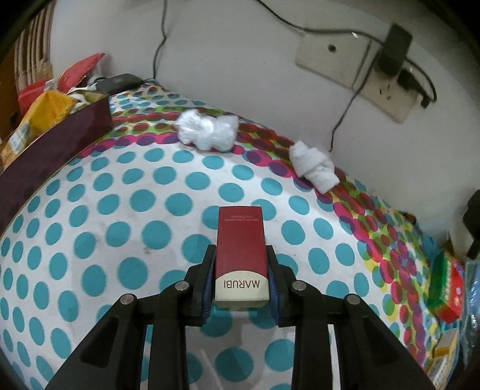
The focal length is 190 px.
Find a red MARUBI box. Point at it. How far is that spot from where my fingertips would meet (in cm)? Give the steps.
Where the fingertips would meet: at (240, 254), depth ≈ 12.9 cm
Red MARUBI box: at (241, 255), depth ≈ 9.9 cm
Forward = object depth - fingertip depth = 9.9 - 12.9 = -3.0 cm
Right of the fingertips ≈ 0.0 cm
Down from the fingertips ≈ -0.8 cm
Straight-line distance = √(forward² + right² + down²) = √((-3.0)² + 0.0² + (-0.8)²) = 3.1 cm
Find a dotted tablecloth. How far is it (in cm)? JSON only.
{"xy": [120, 216], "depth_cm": 13.2}
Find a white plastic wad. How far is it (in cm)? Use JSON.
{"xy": [207, 132], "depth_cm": 18.5}
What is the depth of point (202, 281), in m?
0.081
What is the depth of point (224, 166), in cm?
19.4
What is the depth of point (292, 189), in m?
0.193
